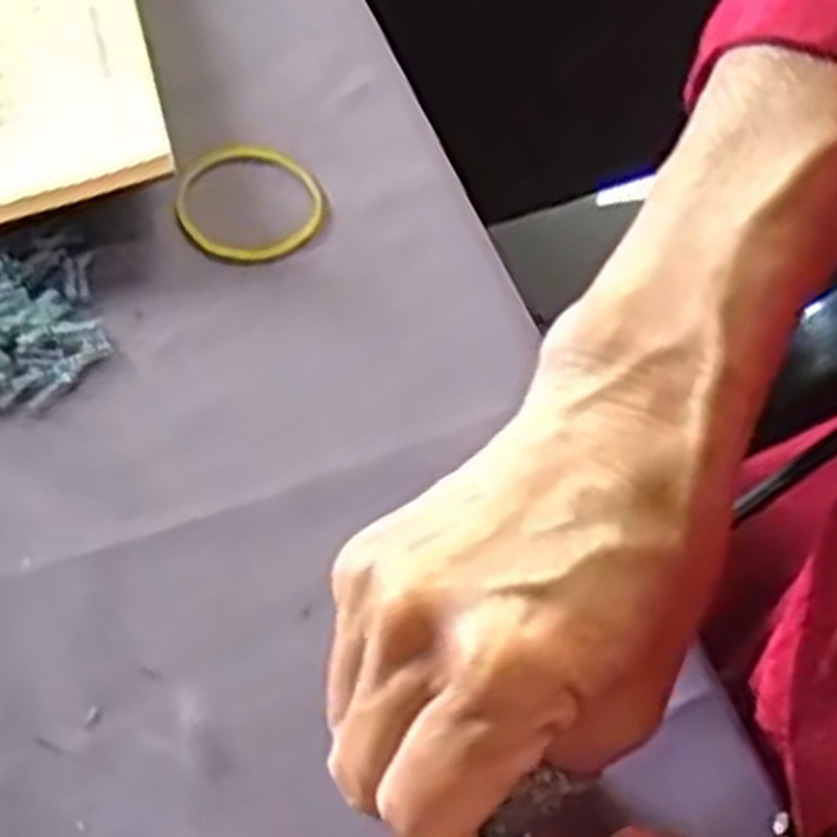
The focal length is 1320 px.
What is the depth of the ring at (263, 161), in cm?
41.6
